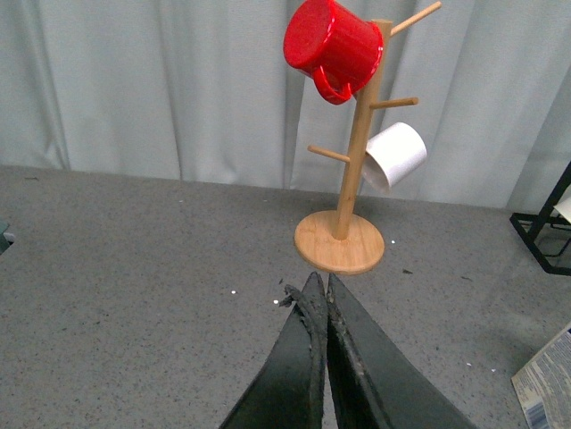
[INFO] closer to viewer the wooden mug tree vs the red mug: The red mug.
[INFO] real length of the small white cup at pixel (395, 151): 9.0 centimeters.
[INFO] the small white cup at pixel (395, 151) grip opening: 6.2 centimeters.
